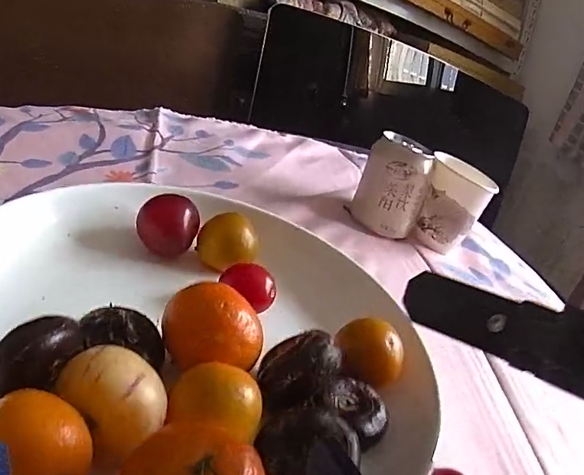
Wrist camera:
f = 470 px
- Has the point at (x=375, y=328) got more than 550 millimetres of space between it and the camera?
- no
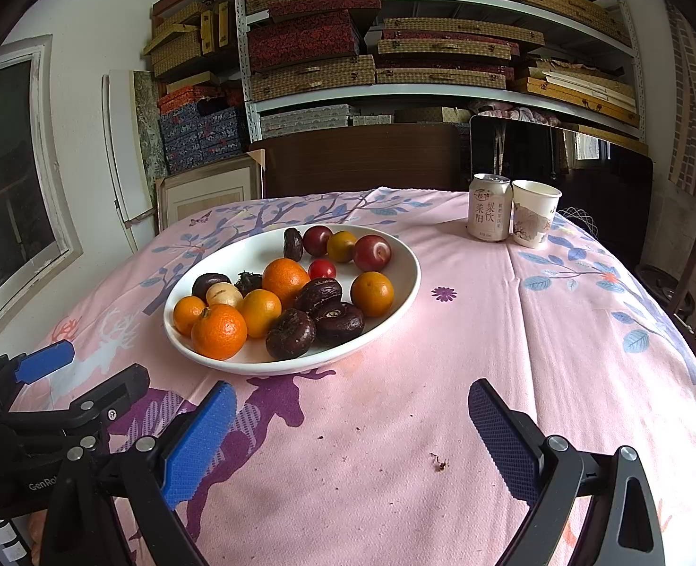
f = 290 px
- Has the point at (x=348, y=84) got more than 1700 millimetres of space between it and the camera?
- no
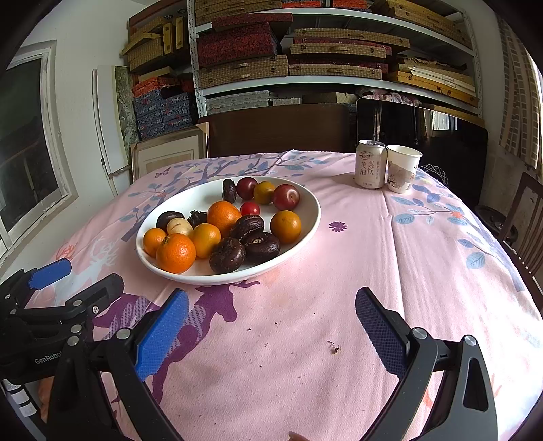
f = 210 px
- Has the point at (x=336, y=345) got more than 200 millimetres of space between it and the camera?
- no
